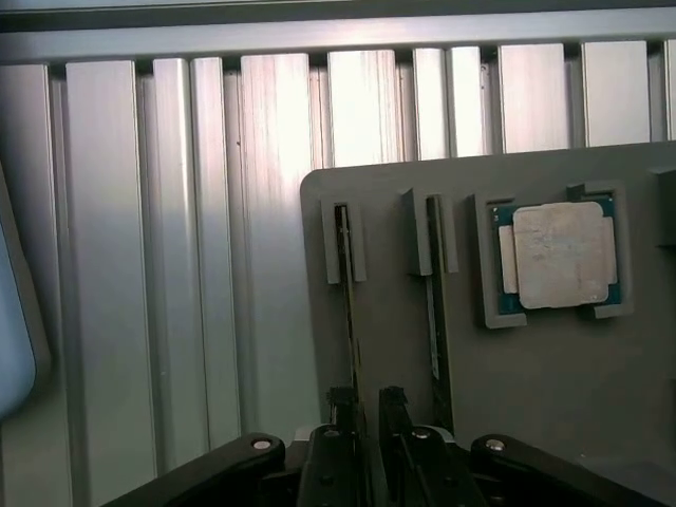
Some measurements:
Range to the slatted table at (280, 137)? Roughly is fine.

19 cm

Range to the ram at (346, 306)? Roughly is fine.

18 cm

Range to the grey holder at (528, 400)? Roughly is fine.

19 cm

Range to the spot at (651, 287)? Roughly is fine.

19 cm

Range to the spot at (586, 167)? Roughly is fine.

19 cm

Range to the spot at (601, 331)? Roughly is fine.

19 cm

